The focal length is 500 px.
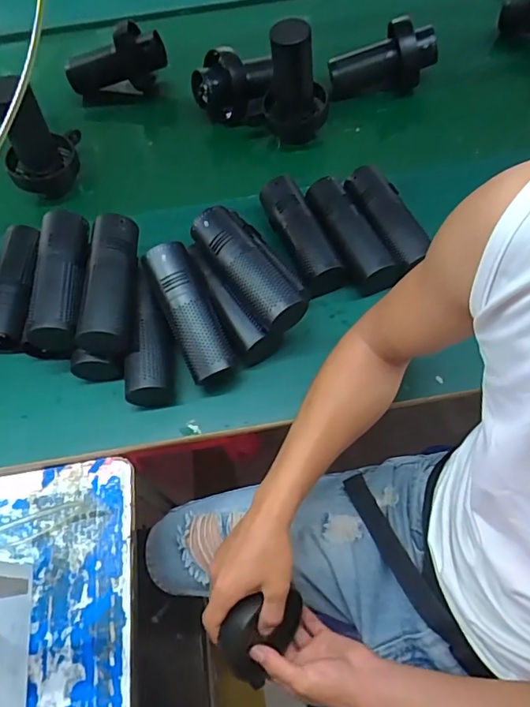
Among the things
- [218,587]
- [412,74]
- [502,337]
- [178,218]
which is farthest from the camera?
[412,74]

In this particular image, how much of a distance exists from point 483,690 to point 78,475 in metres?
0.458

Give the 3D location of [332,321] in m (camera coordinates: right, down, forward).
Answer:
(0.085, -0.040, 0.630)

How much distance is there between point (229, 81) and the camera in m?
0.754

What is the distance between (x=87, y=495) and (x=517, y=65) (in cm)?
93.1

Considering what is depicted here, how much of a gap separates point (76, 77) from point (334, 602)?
2.841 ft

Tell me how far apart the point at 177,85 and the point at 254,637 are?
98.2cm

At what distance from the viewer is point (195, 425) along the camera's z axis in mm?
577

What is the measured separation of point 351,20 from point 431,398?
2.654 feet

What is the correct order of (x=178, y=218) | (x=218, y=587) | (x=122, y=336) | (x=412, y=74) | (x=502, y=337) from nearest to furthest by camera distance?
1. (x=502, y=337)
2. (x=218, y=587)
3. (x=122, y=336)
4. (x=178, y=218)
5. (x=412, y=74)

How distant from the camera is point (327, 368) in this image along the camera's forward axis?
1.736 feet

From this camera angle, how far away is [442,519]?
49.3cm

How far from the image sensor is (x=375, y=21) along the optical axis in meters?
0.986

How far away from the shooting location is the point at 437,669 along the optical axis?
49.3 cm

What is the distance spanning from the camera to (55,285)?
55.4 cm

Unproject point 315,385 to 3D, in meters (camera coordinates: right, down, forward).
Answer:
(0.053, 0.034, 0.529)

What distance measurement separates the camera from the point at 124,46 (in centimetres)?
79.5

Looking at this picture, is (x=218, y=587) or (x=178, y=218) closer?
(x=218, y=587)

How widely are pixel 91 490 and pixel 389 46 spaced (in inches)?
30.21

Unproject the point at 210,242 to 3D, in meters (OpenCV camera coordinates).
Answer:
(-0.062, -0.127, 0.573)

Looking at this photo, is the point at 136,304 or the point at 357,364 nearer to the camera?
the point at 357,364

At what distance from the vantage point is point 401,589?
54.0 centimetres
